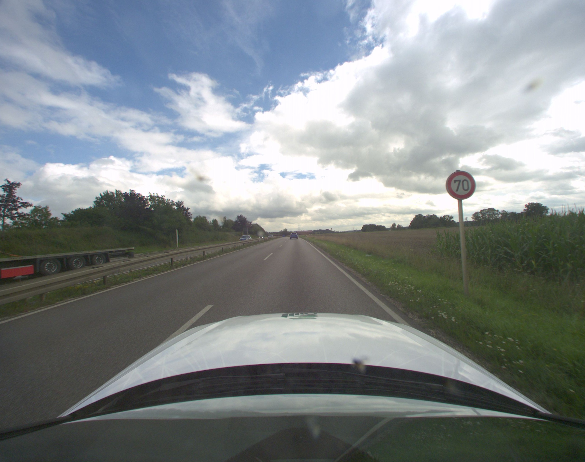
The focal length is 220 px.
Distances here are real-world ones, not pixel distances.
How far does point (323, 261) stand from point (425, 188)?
7174mm

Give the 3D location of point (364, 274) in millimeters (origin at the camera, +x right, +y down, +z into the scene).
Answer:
(2331, 1526, 7546)

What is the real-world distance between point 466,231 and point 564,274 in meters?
4.75

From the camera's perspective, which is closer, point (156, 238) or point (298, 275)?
point (298, 275)

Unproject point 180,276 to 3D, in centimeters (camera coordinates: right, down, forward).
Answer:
(-435, 174, 821)

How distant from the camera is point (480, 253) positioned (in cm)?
835

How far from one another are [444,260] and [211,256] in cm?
1413

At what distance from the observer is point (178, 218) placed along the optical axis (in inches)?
1636

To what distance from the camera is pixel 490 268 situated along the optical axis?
7891 mm

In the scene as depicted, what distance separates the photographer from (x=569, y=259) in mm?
5147

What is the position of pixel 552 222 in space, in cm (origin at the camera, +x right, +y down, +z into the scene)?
(837, -25, 717)

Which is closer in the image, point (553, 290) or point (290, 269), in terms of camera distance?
point (553, 290)

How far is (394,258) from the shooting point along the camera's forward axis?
11727mm

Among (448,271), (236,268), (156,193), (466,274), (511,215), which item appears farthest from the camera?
(156,193)

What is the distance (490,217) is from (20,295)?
1653 cm

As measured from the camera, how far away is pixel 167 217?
3800 centimetres

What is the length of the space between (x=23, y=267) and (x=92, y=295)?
24.9 ft

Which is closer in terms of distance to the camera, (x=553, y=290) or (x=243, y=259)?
(x=553, y=290)

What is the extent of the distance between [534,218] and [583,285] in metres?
6.01

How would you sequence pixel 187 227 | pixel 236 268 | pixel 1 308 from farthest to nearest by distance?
pixel 187 227
pixel 236 268
pixel 1 308

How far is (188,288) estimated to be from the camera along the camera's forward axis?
6184mm

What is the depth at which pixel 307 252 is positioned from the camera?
16.4 metres

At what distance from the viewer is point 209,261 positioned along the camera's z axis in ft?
41.4
